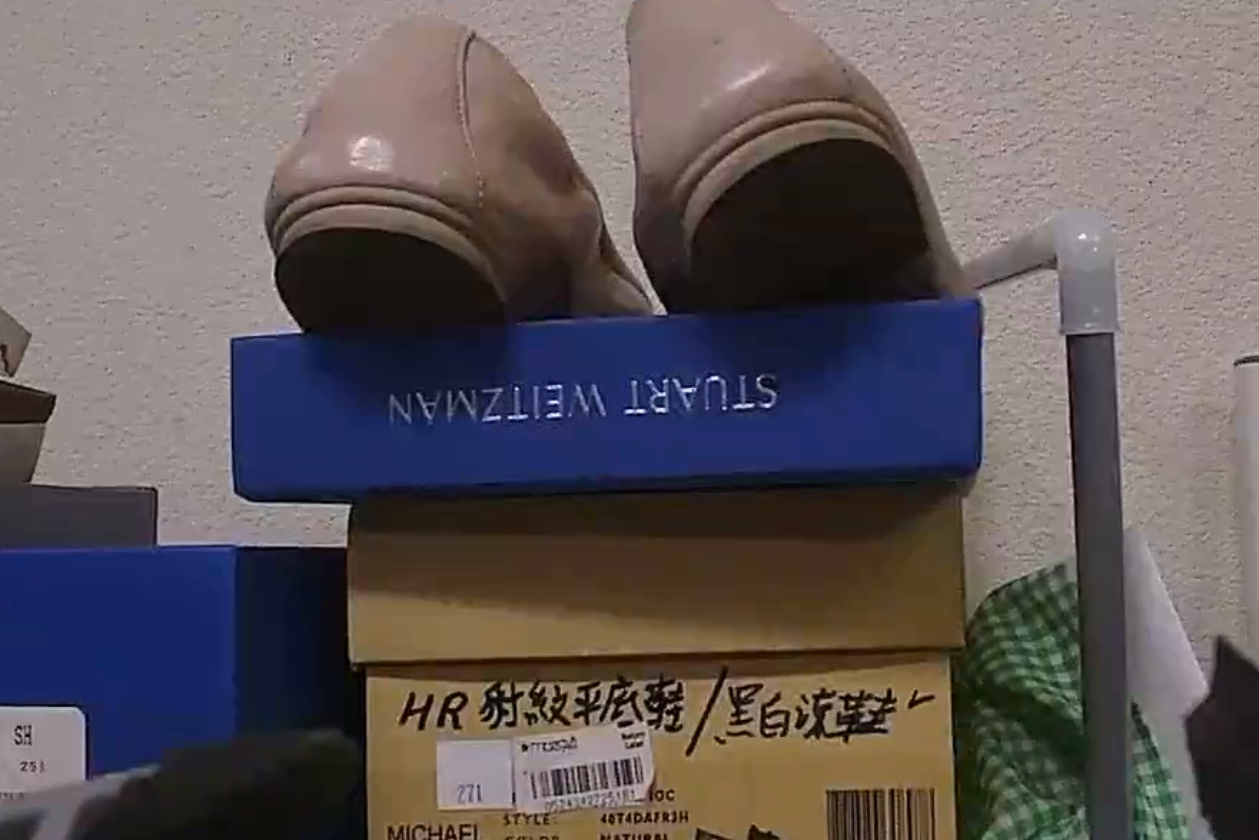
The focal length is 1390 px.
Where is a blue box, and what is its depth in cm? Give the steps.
Pixel: (773, 391)
Endpoints: (232, 415), (980, 388)
Size in the image = √((980 - 232)² + (415 - 388)²) = 748 px
Actual size ≈ 16.5 cm
Distance = focal length × actual size / size in the image = 1390 × 16.5 / 748 = 30.7 cm
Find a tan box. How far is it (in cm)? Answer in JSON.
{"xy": [633, 786], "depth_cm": 32.4}
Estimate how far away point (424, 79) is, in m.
0.29
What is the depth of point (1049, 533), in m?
0.65
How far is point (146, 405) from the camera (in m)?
0.66
